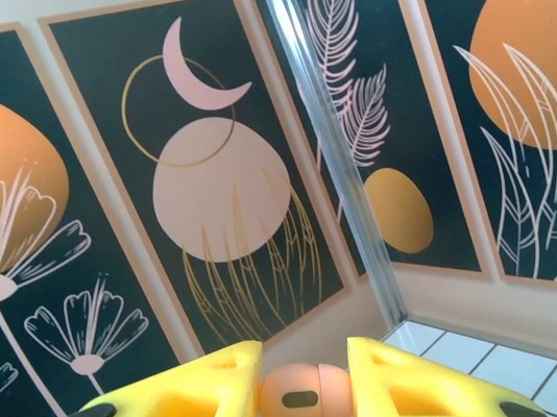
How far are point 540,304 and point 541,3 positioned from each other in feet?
1.398

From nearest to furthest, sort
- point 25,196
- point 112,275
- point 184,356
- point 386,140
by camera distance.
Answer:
1. point 25,196
2. point 112,275
3. point 184,356
4. point 386,140

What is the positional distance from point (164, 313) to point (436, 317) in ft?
1.729

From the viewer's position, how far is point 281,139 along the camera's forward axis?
2.591ft

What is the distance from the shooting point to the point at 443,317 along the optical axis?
80.1 centimetres

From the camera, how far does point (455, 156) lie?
630 millimetres

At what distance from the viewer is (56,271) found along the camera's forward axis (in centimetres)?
60.3

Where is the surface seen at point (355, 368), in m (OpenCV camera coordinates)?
(0.014, 0.030, 0.076)

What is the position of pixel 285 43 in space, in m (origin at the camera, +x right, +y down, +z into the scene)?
(0.014, -0.318, 0.792)

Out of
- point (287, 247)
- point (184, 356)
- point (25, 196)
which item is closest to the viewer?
point (25, 196)

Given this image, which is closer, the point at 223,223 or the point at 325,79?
the point at 223,223

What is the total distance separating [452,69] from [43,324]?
2.244 ft

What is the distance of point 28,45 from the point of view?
1.937 feet

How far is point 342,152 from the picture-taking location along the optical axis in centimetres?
82.9

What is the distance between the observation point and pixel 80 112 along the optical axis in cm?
62.3

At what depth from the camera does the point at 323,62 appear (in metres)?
0.781

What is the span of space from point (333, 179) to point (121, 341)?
485mm

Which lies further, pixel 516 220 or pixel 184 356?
pixel 184 356

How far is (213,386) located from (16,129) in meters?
0.636

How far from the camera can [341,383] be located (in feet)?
0.289

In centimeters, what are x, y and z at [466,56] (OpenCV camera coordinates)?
(25.7, -20.7, 54.9)

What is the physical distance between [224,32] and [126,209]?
0.354 meters
